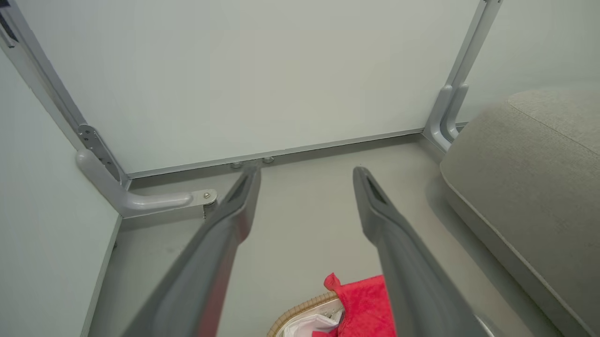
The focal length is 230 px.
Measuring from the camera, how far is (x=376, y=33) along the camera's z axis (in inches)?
20.66

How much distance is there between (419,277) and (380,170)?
2.344ft

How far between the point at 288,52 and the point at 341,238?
451mm

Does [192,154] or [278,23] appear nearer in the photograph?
[278,23]

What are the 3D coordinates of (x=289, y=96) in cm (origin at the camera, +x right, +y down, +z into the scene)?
(-2.6, -16.1, 57.1)

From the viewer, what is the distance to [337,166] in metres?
0.743

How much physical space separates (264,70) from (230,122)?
156mm

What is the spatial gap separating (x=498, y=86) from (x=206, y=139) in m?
0.951

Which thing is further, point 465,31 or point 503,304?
point 465,31

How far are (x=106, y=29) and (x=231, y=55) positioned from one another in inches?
8.56

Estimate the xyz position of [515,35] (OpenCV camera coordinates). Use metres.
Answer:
(0.628, -0.368, 0.631)

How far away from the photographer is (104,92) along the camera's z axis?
44.7 cm

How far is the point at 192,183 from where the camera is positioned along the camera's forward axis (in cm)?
67.6

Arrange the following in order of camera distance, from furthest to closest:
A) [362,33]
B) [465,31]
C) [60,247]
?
[465,31] → [362,33] → [60,247]

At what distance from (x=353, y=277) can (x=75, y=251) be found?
1.682ft

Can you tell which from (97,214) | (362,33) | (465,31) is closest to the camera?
(97,214)

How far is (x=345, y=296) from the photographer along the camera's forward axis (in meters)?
0.329

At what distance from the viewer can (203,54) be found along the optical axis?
454mm

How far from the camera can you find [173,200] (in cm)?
52.4

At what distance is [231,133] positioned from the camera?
0.594 m

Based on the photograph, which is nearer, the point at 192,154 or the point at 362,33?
the point at 362,33

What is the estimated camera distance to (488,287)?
0.475m

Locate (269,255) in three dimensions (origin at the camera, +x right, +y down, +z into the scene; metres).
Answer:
(-0.070, 0.219, 0.523)
